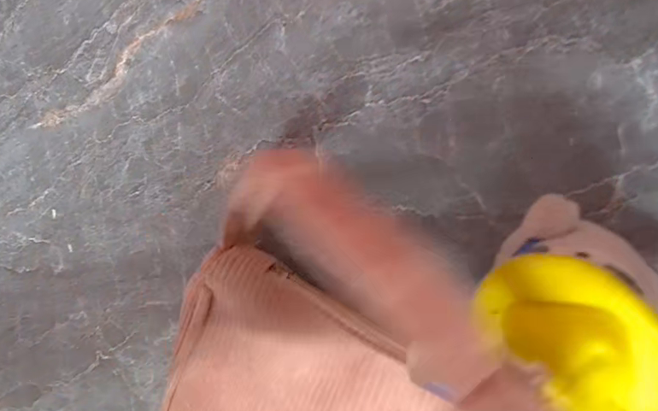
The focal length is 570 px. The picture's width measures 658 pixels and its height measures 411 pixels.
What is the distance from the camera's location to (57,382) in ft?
1.30

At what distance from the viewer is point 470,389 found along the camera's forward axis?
154mm

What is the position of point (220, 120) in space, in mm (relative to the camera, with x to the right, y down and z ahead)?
(-66, -48, 334)

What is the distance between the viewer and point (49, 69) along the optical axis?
0.40 meters

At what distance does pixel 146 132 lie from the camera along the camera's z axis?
14.19 inches

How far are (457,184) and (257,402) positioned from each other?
0.14 m

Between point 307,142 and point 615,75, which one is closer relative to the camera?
point 615,75

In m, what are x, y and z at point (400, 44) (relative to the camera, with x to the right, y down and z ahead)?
(0.034, -0.075, 0.285)

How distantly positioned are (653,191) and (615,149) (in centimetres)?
2.0

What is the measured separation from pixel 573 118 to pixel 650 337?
0.339ft

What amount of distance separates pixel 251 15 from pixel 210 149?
7.7cm

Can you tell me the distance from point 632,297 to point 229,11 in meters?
0.25

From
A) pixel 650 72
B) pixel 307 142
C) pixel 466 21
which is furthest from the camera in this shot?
pixel 307 142

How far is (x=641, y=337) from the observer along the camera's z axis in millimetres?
176

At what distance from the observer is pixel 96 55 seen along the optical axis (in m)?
0.38

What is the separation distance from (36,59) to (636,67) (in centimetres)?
38.7

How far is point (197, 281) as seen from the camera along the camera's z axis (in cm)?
31.5

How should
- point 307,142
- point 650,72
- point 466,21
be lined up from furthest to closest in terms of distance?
point 307,142, point 466,21, point 650,72

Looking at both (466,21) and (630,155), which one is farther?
(466,21)

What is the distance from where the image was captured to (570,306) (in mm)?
181

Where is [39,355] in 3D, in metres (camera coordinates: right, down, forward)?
(-0.211, 0.101, 0.405)

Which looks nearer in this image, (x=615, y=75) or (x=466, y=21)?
(x=615, y=75)

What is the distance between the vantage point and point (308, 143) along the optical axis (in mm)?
307
